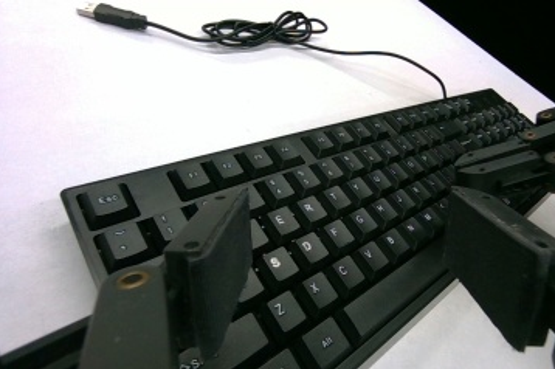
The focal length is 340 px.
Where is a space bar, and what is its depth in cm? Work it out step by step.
Position in the image: (365, 315)
Opposite edges: (386, 278), (407, 304)
Size in pixels = sqrt((407 - 386)^2 + (304 - 278)^2) = 33 px
Actual size ≈ 1.6 cm
Depth = focal length * actual size / size in pixels = 340 * 1.6 / 33 = 16.5 cm
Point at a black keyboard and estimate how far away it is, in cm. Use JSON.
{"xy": [348, 182], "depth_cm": 20.3}
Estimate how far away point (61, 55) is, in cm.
21.7
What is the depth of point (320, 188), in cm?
19.4
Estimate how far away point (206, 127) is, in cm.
22.1
